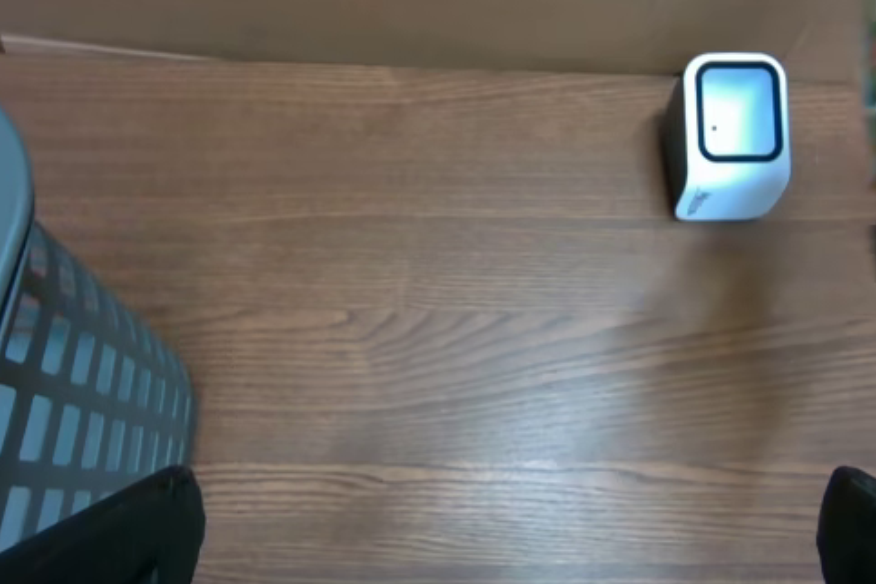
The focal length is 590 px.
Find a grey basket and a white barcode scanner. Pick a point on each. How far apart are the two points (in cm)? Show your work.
Grey basket: at (57, 407), depth ≈ 25.9 cm
White barcode scanner: at (726, 120), depth ≈ 48.5 cm
Gap across the image ≈ 42.9 cm
Depth gap = 48.5 − 25.9 = 22.6 cm
Distance = √(gap across the image² + depth gap²) = √(42.9² + 22.6²) = 48.5 cm
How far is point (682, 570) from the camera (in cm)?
43.2
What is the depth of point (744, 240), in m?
0.531
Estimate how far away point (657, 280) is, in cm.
51.2
